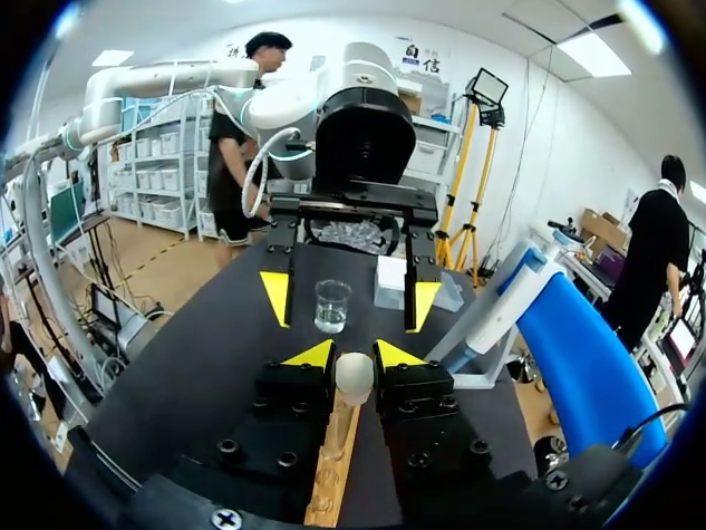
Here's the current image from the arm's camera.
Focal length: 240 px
How far away does the spot at column 505, row 248 sit from the point where this was shot in metres? Roughly is fine. Just the number.
Answer: 2.25
Measure the straight-line distance from the spot at column 308, row 271 to the spot at column 505, row 248. (Unit: metres) Roughly is fine. Just the number.
Answer: 2.47
Where along the depth axis is the spot at column 461, row 398, counting from the camera in metres? Roughly is fine. Just the number.
Answer: 0.32
Does the spot at column 534, row 189 lie farther from the camera than the spot at column 308, row 271? True or false?
Answer: True
Determine the distance from the spot at column 461, row 398 to the spot at column 312, row 208. (Unit: metres) Roughly is fine. Just the number.
Answer: 0.37
Looking at this photo, is the spot at column 312, row 208 farther from the camera than the spot at column 446, row 160? True or false?
Answer: False
